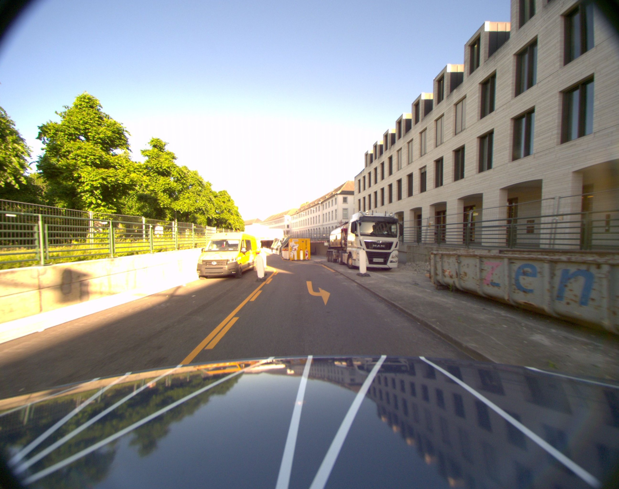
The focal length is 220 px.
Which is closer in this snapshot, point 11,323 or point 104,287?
point 11,323

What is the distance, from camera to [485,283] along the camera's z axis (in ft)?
16.8

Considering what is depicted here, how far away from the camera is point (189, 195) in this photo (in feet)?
75.5

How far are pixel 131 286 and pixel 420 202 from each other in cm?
2386

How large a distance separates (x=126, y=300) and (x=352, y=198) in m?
53.0

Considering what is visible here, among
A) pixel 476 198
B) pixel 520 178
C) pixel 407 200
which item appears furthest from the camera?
pixel 407 200

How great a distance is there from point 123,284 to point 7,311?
2.95 m

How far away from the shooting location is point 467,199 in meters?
17.4

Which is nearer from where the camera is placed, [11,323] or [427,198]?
[11,323]

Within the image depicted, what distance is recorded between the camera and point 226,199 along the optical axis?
4081 centimetres

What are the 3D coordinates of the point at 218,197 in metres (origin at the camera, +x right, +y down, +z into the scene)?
(-15.43, -8.25, 36.24)

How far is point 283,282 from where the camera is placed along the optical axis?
10.3m

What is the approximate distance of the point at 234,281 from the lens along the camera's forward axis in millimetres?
10940

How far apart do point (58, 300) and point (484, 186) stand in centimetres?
2127

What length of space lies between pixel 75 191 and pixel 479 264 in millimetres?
22774

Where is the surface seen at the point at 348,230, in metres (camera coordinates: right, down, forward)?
(2.50, -1.11, 14.22)

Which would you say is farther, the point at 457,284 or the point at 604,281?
the point at 457,284

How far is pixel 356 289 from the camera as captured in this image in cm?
813

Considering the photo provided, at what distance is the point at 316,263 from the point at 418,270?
33.0ft

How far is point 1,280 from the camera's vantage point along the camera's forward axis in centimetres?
435

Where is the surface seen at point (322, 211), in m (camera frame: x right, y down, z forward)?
(3.89, -11.19, 69.32)

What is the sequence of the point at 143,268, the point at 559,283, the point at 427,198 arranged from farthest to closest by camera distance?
the point at 427,198
the point at 143,268
the point at 559,283

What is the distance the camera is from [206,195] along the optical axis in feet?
91.6
